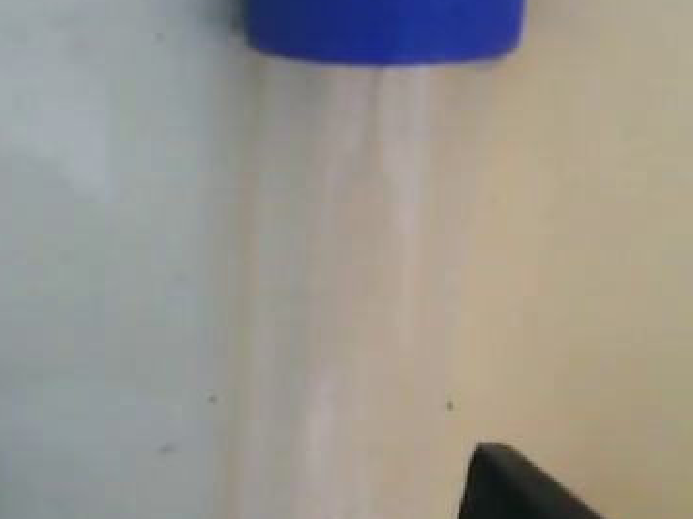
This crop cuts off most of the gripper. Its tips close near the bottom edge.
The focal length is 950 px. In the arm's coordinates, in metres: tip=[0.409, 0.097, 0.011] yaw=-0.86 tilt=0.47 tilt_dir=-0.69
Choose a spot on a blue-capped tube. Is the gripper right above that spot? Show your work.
Blue-capped tube: pixel (330, 376)
Where the gripper would land: (170, 454)
Error right in the image: about 0.025 m
Error up in the image: about 0.008 m
Image right, in the arm's axes = (cos(yaw), sin(yaw)) = (cos(-0.86), sin(-0.86)) = (0.652, -0.758)
Image up, in the arm's axes = (-sin(yaw), cos(yaw)) = (0.758, 0.652)
Move = error right * image right + error up * image up = 0.025 * (0.652, -0.758) + 0.008 * (0.758, 0.652) = (0.022, -0.014) m
New position = tip + move = (0.409, 0.097) + (0.022, -0.014) = (0.431, 0.083) m
Distance to move = sqrt(0.022^2 + (-0.014)^2) = 0.026 m
Lined up (within 0.02 m)? 0.026 >= 0.02, so no
